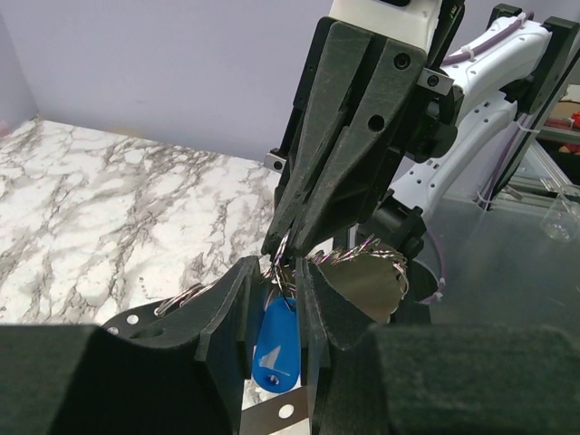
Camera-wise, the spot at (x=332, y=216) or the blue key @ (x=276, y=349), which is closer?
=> blue key @ (x=276, y=349)
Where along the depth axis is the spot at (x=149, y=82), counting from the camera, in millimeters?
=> 744
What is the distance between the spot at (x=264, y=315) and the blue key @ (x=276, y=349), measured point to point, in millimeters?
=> 15
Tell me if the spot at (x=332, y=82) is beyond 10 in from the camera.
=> no
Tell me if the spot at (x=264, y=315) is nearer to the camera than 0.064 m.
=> no
